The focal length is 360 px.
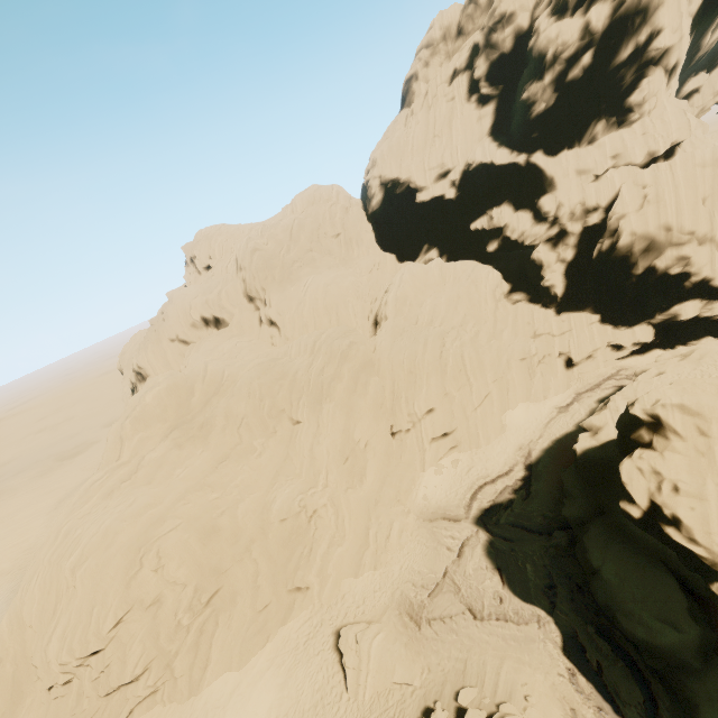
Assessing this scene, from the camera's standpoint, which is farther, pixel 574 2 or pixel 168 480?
pixel 574 2

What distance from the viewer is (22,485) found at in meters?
54.5

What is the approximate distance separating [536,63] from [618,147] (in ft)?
36.6

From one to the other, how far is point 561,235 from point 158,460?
40.4m

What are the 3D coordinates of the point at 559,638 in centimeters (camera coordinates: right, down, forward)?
(1011, 1413, 1812)

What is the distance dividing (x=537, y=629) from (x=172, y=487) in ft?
77.0

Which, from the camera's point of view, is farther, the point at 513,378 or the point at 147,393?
the point at 513,378

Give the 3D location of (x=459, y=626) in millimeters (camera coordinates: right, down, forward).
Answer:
(5659, 15081, 20234)

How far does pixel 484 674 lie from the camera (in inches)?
688

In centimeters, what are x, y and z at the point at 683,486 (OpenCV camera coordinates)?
(1197, 469, 1323)

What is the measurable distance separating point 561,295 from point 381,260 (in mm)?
23638

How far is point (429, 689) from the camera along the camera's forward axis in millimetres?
18078

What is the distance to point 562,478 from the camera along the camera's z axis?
2531 cm

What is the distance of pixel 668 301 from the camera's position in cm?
3338

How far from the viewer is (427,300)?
38875 millimetres

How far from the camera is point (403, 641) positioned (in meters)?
20.0

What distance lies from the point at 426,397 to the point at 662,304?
957 inches

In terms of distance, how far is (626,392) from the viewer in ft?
76.4

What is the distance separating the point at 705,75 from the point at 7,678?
75182 millimetres

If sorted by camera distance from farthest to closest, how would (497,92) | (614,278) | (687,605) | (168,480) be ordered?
(497,92) > (614,278) > (168,480) > (687,605)

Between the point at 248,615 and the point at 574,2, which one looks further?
the point at 574,2

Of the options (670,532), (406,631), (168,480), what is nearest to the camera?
(670,532)

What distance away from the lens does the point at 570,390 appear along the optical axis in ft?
114
